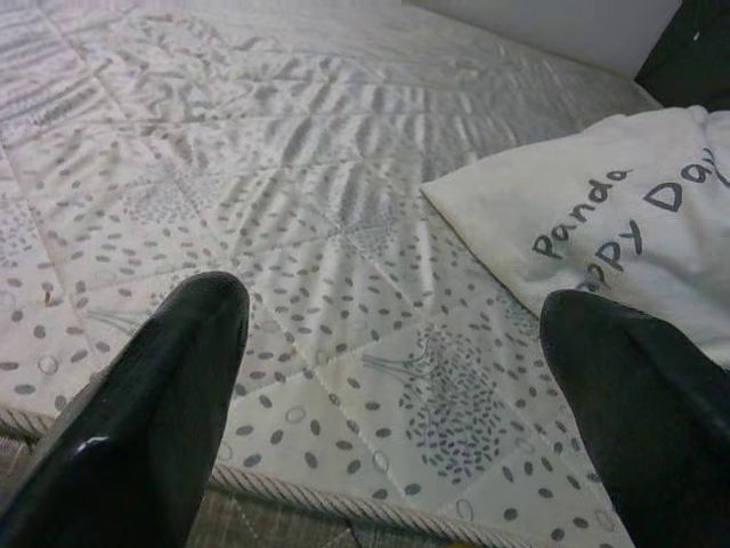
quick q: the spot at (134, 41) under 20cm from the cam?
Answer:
no
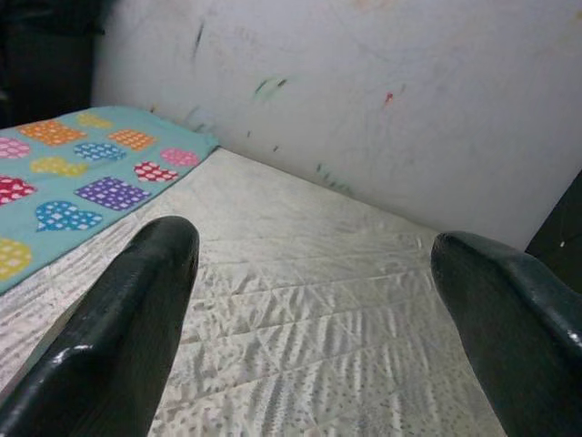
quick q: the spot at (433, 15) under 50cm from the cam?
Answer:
no
